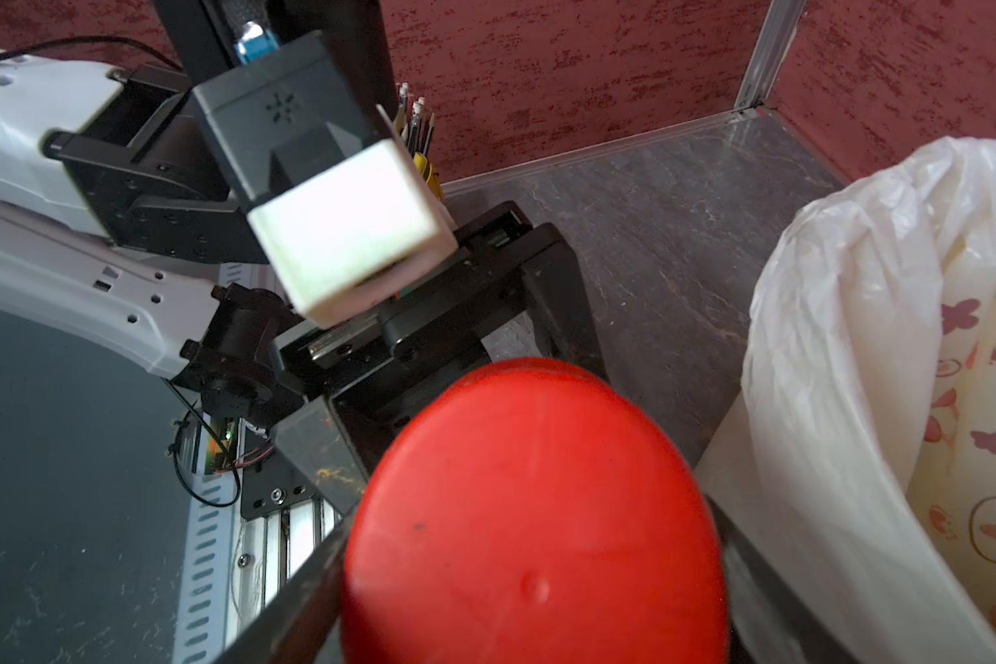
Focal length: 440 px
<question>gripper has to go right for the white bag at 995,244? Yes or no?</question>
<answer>yes</answer>
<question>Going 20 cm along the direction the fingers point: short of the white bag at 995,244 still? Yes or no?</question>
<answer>no</answer>
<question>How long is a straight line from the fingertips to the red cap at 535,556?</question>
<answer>28 mm</answer>
